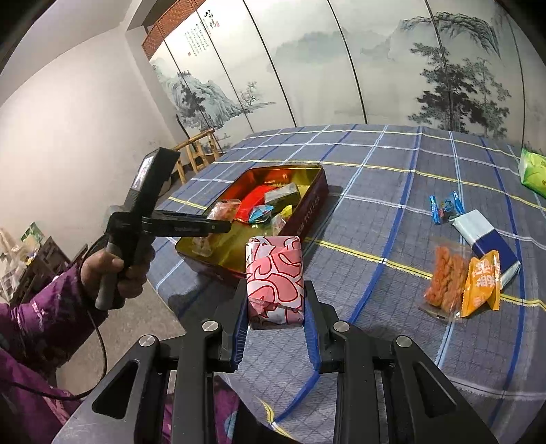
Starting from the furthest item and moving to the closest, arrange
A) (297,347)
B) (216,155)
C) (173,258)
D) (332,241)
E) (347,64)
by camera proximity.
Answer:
(216,155)
(347,64)
(173,258)
(332,241)
(297,347)

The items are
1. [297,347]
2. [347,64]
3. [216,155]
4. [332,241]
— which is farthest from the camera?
[216,155]

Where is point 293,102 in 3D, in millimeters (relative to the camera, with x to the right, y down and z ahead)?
(129, -781, 1219)

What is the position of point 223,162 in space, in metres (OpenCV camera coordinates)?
(-0.179, -0.216, 0.731)

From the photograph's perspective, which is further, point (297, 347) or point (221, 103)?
point (221, 103)

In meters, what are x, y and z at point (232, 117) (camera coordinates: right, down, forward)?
(-0.352, -0.917, 1.672)

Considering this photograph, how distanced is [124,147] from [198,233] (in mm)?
3126

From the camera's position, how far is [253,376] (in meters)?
0.174

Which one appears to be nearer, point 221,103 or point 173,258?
point 173,258

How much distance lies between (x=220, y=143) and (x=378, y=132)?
1798 millimetres

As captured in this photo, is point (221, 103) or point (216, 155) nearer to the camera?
point (216, 155)

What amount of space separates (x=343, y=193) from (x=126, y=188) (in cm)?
317.4

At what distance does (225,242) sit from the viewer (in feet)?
1.171

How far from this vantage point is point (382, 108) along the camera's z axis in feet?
2.961

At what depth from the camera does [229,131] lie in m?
1.825

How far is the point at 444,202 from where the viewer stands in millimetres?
223

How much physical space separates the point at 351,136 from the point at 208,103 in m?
1.637

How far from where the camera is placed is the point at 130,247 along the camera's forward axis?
0.202m

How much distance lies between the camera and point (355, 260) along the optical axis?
0.243 m

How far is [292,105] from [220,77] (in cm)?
70.2

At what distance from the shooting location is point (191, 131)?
2099 millimetres

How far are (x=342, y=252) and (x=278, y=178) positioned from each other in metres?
0.224

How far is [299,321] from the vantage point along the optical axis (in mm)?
98
